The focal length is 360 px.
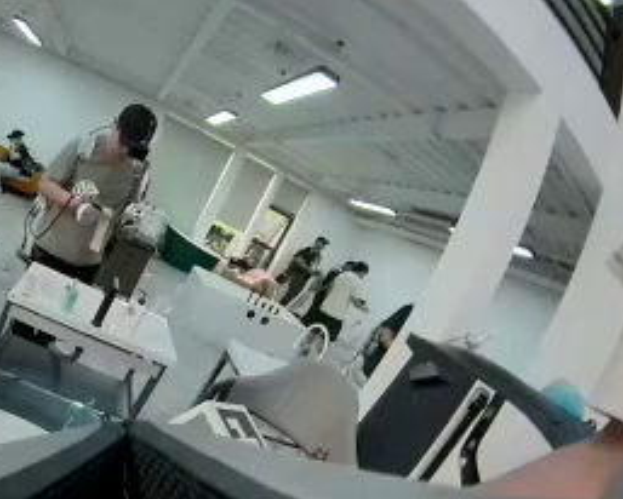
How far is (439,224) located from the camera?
205.73 inches

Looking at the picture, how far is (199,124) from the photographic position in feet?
14.602

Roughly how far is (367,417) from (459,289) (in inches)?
31.91

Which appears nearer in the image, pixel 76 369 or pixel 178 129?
pixel 76 369

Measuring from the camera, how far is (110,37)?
12.549ft

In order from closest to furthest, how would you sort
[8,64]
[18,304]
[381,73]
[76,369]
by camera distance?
[18,304], [76,369], [381,73], [8,64]

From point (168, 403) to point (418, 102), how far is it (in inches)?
120.16

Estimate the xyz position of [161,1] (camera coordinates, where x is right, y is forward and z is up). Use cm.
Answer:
(-116.4, 281.3, 233.6)

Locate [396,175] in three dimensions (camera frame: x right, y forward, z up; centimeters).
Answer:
(112.0, 508.7, 93.6)

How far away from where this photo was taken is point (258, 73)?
388.2 centimetres

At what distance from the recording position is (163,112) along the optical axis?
13.976ft

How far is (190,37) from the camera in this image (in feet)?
11.363

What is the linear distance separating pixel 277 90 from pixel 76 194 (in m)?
2.302

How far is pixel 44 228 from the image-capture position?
1.400 metres

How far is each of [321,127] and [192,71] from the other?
5.561 feet

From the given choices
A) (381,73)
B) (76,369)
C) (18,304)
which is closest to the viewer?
(18,304)

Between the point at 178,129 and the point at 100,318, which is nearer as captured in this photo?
the point at 100,318

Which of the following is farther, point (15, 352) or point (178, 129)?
point (178, 129)

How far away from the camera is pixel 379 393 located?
6.153ft

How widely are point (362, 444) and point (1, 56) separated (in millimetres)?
5845

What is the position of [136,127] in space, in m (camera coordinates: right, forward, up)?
(-0.725, 1.436, 0.556)

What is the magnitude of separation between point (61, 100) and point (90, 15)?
127.4 cm

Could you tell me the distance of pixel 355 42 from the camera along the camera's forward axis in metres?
2.635
